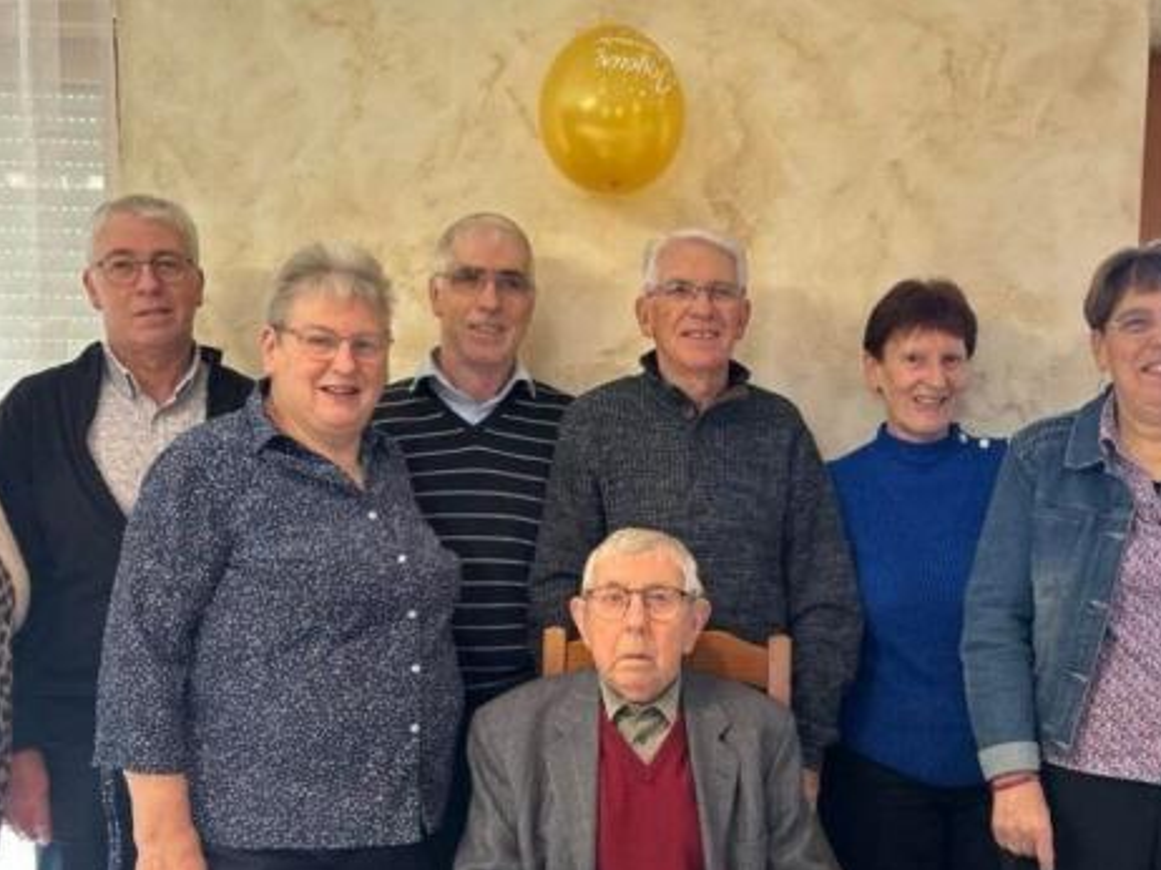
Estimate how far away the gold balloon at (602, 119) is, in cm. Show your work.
Edge pixels: (610, 23), (610, 195)
Actual span ≈ 33.1 cm
Apparent span = 195 - 23 = 172 px
Focal length ≈ 1210 px
Depth = focal length × actual span / apparent span = 1210 × 33.1 / 172 = 232.9 cm
